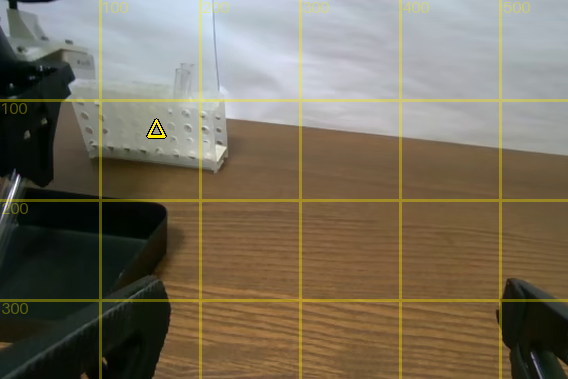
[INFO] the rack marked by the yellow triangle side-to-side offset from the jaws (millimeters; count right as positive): -238
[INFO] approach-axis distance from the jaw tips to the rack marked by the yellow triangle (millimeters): 357
